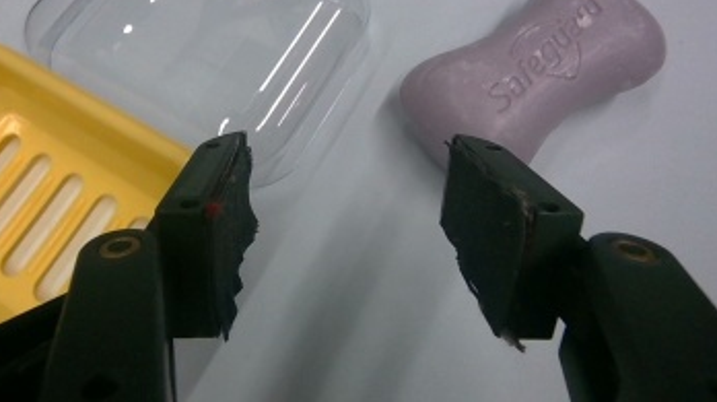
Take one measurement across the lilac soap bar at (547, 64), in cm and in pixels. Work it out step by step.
Physical size ≈ 8.6 cm
Edges: (425, 144), (640, 4)
Size in the image = √((640 − 425)² + (144 − 4)²) = 257 px
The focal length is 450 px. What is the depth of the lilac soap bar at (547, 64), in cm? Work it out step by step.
Distance from the camera = focal length × physical size ÷ size in the image = 450 × 8.6 ÷ 257 = 15.1 cm
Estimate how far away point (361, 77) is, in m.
0.185
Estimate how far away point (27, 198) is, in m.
0.171
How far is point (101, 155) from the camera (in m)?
0.169
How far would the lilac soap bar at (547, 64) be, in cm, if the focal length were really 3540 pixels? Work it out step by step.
Distance from the camera = focal length × physical size ÷ size in the image = 3540 × 8.6 ÷ 257 = 118.5 cm
